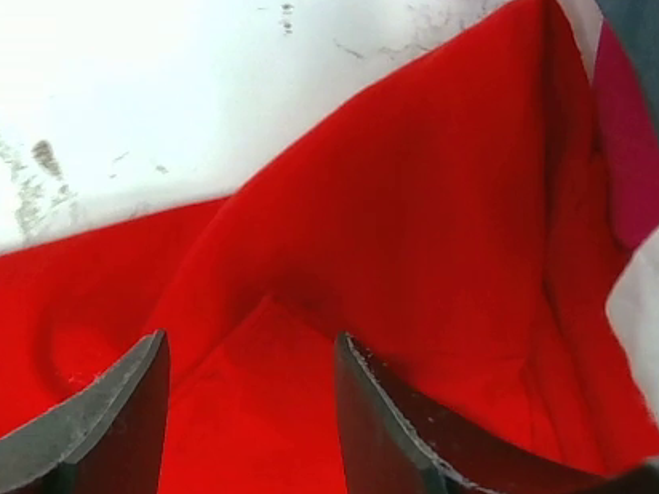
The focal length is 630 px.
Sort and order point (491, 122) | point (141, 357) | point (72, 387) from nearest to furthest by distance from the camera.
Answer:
1. point (141, 357)
2. point (491, 122)
3. point (72, 387)

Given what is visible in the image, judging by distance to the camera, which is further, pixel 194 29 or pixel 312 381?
pixel 194 29

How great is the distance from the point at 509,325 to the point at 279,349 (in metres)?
0.062

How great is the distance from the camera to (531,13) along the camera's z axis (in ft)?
0.545

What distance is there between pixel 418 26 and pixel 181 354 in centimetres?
12.0

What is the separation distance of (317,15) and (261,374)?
11.0 centimetres

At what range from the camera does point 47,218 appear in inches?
8.11

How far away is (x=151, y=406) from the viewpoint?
0.121 m

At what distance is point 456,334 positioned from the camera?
0.173 m

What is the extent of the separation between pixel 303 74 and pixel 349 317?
7.7 centimetres

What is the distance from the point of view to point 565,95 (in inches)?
6.76

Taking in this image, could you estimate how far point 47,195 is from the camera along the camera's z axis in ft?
0.675

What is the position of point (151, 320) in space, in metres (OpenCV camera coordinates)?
(-0.053, 0.022, 0.180)

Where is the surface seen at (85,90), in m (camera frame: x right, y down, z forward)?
(-0.082, -0.053, 0.203)

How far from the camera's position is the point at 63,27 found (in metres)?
0.202

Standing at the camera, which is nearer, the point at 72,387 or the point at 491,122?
the point at 491,122

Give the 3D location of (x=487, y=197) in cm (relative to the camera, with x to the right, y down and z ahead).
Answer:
(4.0, -1.3, 16.8)

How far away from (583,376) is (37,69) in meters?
0.196

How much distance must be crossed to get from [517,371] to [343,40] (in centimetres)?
10.9

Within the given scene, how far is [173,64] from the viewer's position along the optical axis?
19.9 centimetres

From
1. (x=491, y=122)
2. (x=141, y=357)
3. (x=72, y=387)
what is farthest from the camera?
(x=72, y=387)

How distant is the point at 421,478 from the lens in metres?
0.074

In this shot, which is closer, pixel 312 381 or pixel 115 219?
pixel 312 381
